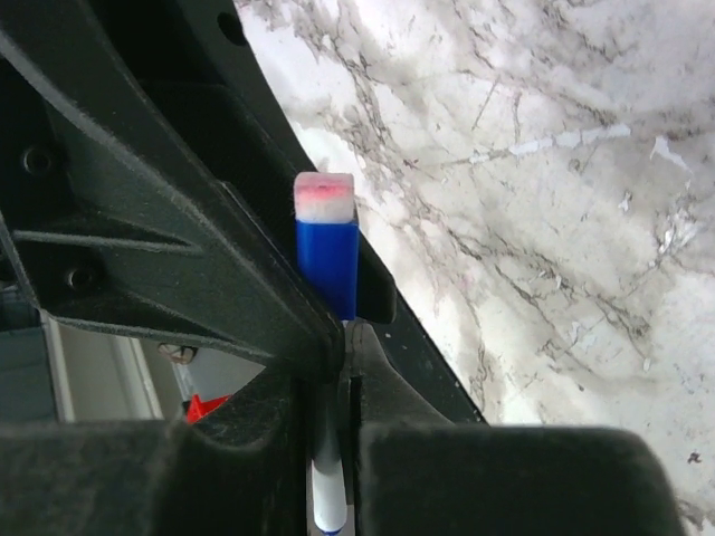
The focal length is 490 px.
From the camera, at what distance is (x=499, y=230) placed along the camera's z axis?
0.272 meters

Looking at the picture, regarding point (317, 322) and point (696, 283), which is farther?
point (696, 283)

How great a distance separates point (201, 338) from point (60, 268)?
41 mm

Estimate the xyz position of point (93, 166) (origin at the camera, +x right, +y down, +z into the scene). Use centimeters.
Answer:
(-5.8, -2.2, 10.5)

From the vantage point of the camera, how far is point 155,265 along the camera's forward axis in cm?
11.0

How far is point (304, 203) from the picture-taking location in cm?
9.2

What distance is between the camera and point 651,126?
8.01 inches

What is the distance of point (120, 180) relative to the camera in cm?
10.3

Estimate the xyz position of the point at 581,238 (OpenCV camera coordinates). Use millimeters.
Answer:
(108, -14, 234)

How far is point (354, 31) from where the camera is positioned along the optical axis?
13.95 inches

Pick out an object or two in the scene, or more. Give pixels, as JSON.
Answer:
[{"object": "white pen barrel", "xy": [326, 491]}]

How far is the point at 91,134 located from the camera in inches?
3.56

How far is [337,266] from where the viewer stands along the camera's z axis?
9.6 cm

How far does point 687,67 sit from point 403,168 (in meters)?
0.171

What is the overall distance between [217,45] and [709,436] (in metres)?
0.233

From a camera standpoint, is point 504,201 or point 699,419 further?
point 504,201

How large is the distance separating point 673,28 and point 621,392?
159 millimetres

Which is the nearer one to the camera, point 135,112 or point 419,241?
point 135,112
